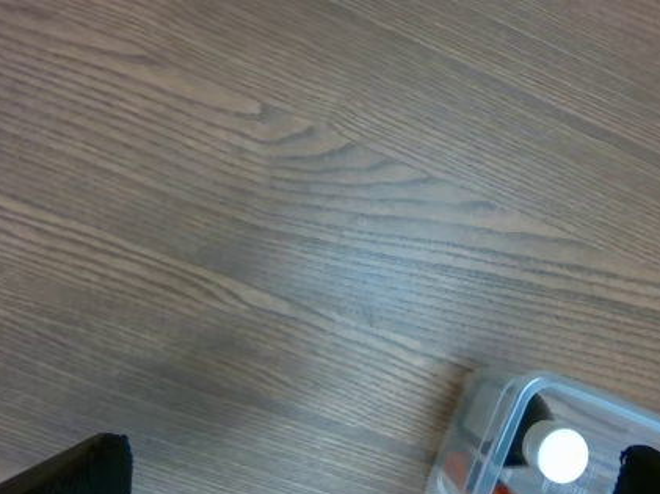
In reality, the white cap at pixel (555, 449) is 3.5 cm wide.
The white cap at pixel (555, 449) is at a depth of 27.3 cm.
